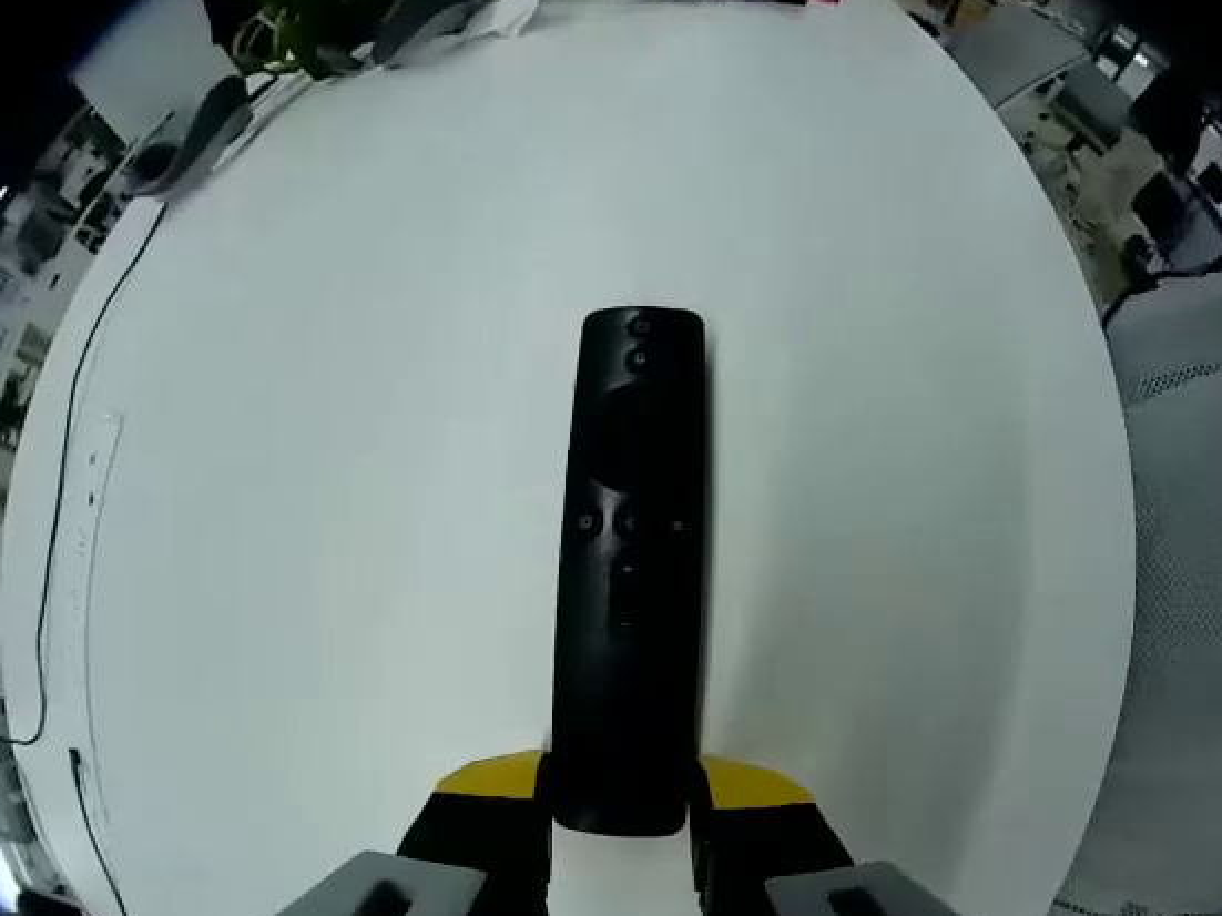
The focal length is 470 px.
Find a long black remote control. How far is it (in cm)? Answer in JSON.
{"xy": [635, 486], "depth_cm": 11.1}
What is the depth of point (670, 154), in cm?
15.9
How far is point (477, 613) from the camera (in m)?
0.13
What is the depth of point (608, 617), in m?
0.10
